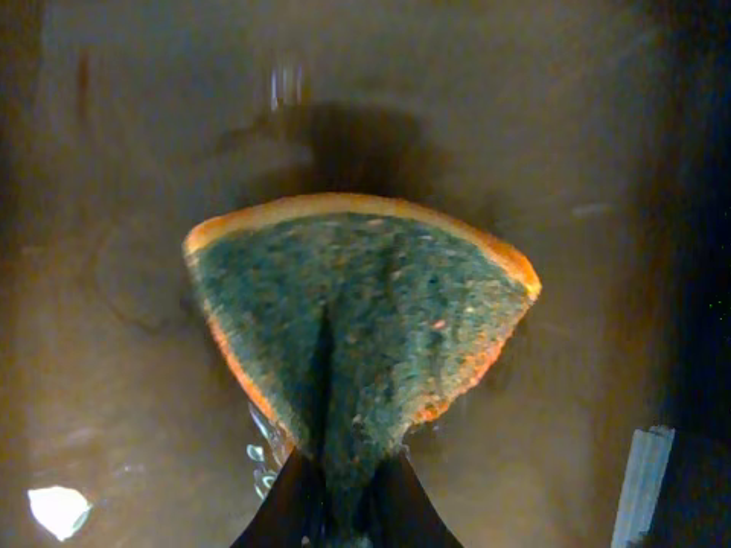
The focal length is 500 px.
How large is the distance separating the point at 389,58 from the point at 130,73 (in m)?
0.055

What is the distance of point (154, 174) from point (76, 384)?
0.057 m

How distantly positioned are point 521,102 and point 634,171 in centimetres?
3.0

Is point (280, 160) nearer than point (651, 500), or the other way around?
point (280, 160)

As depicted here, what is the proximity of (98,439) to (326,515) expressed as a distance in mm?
89

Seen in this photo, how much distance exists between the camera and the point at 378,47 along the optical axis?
10.3cm

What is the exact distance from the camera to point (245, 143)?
107 millimetres

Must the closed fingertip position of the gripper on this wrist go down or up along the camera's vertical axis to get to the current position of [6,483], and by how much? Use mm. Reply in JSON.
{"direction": "down", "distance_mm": 21}

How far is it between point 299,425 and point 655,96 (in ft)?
0.323

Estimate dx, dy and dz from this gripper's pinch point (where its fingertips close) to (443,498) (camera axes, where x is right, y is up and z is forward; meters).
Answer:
(0.024, -0.025, 0.035)

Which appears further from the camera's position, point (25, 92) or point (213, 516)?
point (213, 516)

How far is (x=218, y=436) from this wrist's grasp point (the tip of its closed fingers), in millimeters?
45

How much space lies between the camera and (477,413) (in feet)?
0.406

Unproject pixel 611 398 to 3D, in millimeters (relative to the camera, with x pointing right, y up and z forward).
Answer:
(61, -31, 123)

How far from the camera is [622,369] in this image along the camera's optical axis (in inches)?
4.77

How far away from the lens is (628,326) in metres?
0.118

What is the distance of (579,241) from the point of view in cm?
11.3

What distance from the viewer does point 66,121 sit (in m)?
0.105

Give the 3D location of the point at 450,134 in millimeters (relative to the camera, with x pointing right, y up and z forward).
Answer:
(18, 30, 107)

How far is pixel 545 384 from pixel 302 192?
75mm

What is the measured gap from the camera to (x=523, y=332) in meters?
0.119

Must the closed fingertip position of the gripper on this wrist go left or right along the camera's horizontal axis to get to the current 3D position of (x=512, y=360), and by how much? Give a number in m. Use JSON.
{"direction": "right", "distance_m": 0.039}

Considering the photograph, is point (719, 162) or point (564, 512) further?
point (564, 512)

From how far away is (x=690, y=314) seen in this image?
0.117 metres

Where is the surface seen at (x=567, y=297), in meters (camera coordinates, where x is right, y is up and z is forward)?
(0.047, -0.005, 0.117)
